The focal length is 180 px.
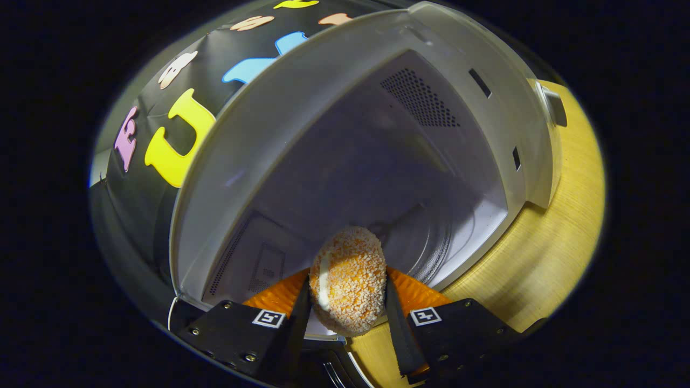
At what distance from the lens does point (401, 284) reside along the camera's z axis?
0.334ft

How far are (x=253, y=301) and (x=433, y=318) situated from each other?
9.8 centimetres

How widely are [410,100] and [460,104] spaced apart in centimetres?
4.8

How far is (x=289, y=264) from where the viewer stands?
27.4 cm

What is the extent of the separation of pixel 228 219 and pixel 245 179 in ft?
0.084

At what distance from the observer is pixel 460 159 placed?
0.129 meters

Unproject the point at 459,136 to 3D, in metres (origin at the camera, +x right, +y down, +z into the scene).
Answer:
(0.087, -0.055, 0.104)

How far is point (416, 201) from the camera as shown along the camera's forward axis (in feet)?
0.727

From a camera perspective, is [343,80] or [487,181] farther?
[487,181]

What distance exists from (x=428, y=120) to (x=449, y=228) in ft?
0.406

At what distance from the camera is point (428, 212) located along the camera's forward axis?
0.640ft

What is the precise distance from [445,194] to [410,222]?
6.1 centimetres

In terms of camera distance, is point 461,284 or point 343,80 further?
point 461,284

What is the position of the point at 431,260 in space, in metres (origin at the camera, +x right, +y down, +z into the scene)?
(0.087, 0.071, 0.150)

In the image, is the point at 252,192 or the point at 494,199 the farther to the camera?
the point at 494,199

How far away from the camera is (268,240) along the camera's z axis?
28.2cm

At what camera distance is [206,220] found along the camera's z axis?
6.4 centimetres

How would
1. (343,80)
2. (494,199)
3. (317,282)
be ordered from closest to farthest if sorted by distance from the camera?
(343,80) → (317,282) → (494,199)

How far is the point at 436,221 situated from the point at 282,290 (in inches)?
6.79

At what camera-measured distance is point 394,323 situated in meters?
0.068

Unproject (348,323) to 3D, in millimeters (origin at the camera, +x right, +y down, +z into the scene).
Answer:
(1, 93, 85)

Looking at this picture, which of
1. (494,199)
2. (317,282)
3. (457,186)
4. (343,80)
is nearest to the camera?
(343,80)

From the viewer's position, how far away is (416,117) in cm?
12.9
